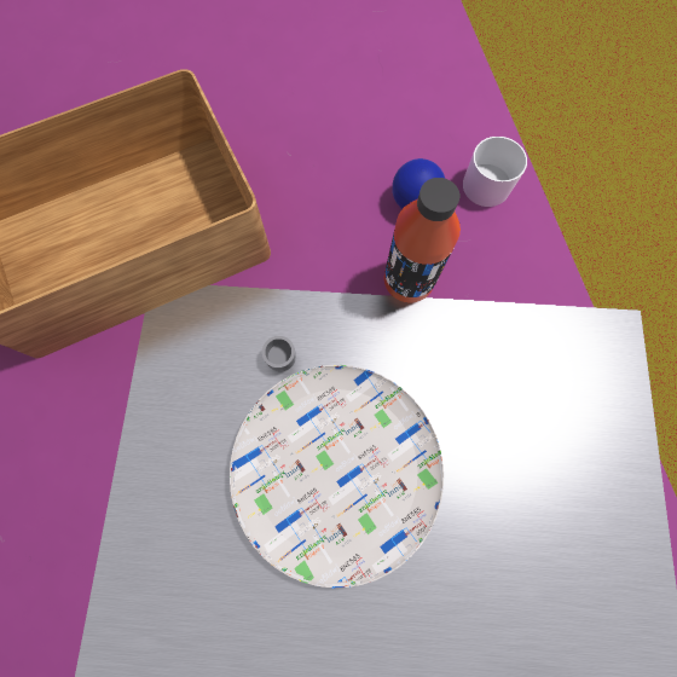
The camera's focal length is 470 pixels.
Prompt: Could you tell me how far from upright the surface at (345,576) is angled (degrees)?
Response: ~53 deg

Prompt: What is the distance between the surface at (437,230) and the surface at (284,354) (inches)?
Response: ~7.7 inches

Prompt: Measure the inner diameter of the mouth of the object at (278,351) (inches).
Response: ~1.0 inches

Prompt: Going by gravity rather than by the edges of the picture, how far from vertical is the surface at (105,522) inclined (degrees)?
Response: ~84 deg

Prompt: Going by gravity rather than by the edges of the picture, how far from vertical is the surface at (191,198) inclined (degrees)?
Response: ~90 deg

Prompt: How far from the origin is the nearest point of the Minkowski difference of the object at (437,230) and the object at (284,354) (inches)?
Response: ~4.6 inches

